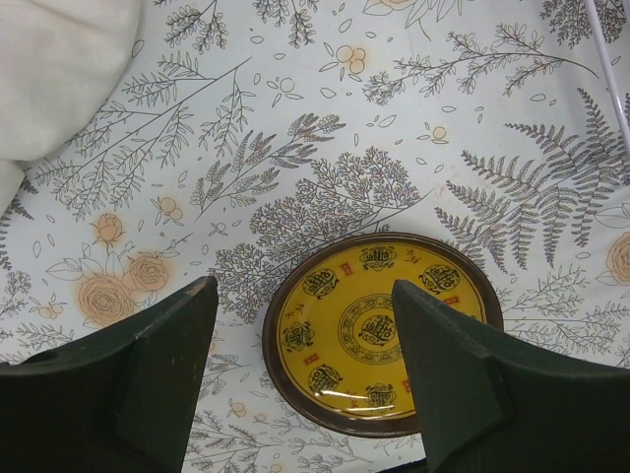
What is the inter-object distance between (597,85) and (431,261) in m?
0.14

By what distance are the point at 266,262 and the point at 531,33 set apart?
0.21 m

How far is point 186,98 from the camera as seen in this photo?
0.23 metres

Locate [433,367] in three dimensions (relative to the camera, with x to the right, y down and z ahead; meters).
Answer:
(0.034, 0.034, 0.103)

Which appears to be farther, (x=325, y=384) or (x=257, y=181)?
(x=325, y=384)

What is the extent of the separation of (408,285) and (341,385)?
16.5cm

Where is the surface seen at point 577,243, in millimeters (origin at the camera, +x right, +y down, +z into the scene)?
(177, 3, 250)

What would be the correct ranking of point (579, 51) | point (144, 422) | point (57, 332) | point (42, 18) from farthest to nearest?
point (57, 332)
point (579, 51)
point (42, 18)
point (144, 422)

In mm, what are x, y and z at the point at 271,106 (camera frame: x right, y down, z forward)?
(-21, -79, 228)

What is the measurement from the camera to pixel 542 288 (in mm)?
261

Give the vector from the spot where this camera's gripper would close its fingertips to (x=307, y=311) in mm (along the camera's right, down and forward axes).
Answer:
(2, 30, 108)

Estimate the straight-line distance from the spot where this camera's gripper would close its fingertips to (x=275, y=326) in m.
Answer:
0.11

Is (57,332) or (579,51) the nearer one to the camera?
(579,51)

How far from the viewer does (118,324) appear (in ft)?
0.32

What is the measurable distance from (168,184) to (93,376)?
0.20m

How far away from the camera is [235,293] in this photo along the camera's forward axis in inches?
10.60

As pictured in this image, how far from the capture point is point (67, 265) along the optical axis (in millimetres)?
266

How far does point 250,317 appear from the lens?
27.5cm

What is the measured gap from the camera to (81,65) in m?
0.21

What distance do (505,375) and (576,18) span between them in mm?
232

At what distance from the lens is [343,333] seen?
263mm

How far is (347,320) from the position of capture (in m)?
0.26

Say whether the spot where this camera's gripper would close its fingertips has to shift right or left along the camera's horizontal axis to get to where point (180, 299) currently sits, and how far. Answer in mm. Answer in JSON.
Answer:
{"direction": "left", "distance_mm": 37}

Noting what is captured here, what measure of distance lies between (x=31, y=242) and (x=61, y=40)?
13.7cm

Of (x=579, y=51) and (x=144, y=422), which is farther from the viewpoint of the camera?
(x=579, y=51)

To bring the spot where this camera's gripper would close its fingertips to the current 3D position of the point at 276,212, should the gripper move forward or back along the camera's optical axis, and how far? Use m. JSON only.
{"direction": "forward", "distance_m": 0.100}

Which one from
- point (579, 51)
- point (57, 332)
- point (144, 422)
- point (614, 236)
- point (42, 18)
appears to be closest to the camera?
point (144, 422)
